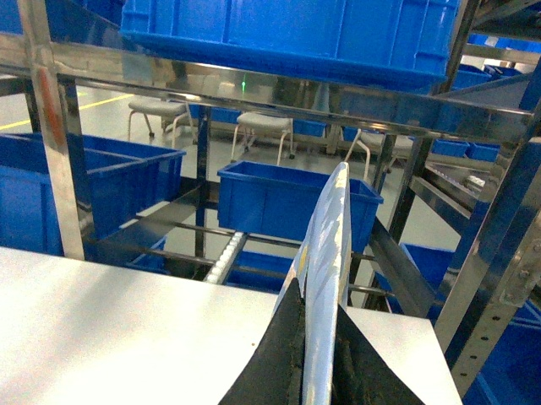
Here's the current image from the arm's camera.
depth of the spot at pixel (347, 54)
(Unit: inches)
Approximately 16.1 in.
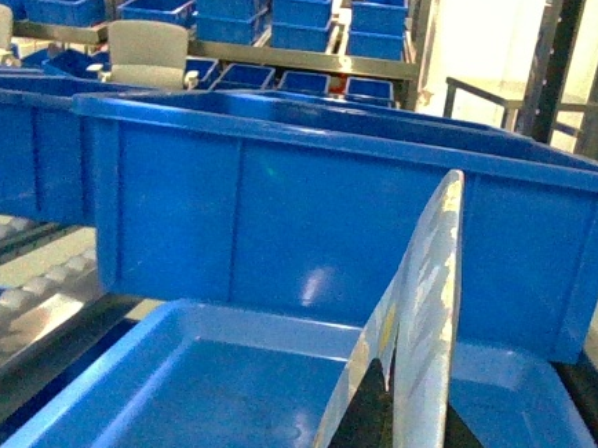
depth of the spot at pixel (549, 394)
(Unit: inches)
Approximately 15.4 in.
